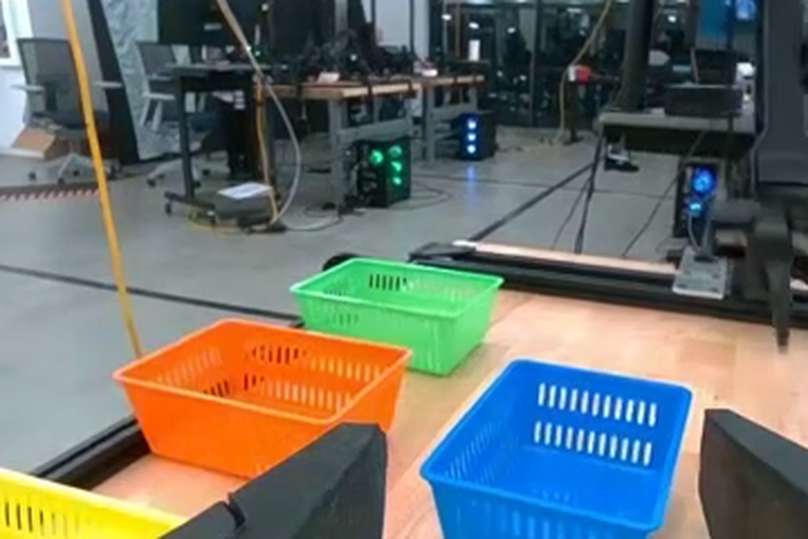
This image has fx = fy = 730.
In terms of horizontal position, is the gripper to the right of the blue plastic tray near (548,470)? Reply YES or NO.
NO

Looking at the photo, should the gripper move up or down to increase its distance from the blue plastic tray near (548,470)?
up

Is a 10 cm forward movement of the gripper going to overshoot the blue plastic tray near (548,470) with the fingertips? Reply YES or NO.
NO

